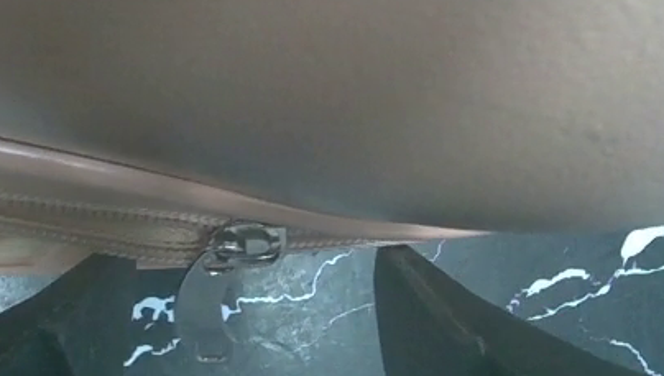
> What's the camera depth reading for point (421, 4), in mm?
about 74 millimetres
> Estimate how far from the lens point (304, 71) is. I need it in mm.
about 80 millimetres
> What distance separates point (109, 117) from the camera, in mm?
about 86 millimetres
